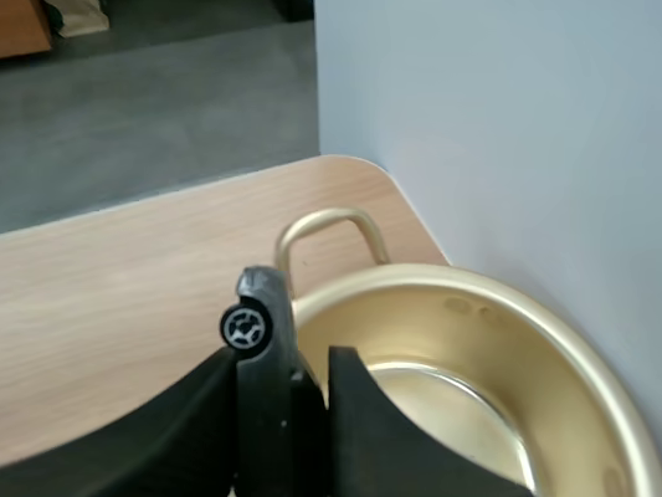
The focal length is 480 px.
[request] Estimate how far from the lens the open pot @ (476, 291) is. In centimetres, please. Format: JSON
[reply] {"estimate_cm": 22}
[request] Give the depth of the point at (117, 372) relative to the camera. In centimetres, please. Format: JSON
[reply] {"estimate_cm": 27}
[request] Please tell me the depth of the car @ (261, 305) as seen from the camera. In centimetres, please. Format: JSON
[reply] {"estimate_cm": 10}
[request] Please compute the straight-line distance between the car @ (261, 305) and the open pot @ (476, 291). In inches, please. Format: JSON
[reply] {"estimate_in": 6}
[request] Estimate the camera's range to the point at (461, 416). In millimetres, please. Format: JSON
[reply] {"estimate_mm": 245}
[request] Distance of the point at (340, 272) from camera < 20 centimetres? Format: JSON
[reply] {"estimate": false}
